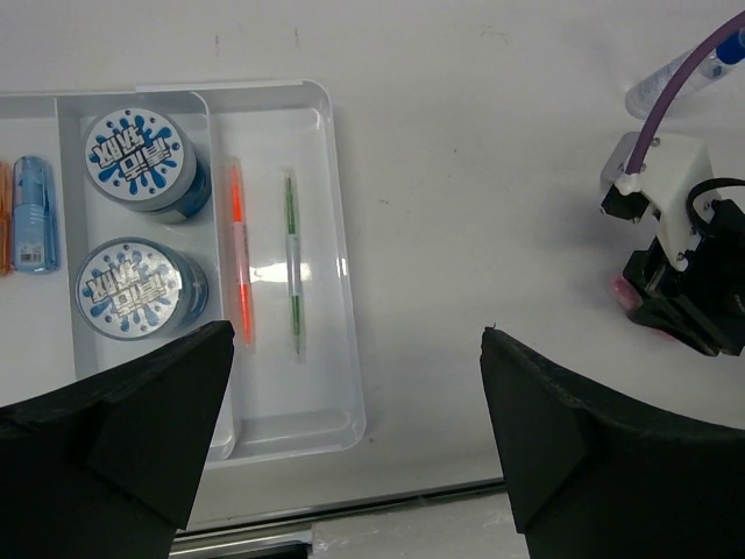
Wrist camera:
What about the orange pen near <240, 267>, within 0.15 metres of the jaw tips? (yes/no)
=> No.
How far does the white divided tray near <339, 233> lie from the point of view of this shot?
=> Looks like 0.357 metres.
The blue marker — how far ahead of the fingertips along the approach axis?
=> It's 0.159 metres.
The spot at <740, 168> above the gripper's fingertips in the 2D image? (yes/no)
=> Yes.
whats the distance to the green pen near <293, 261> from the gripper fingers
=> Distance is 0.220 metres.
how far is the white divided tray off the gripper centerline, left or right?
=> Maybe 0.021 metres left.
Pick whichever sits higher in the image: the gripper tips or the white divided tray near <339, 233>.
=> The white divided tray near <339, 233> is higher in the image.
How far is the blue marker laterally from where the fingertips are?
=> From here, 0.238 metres left.
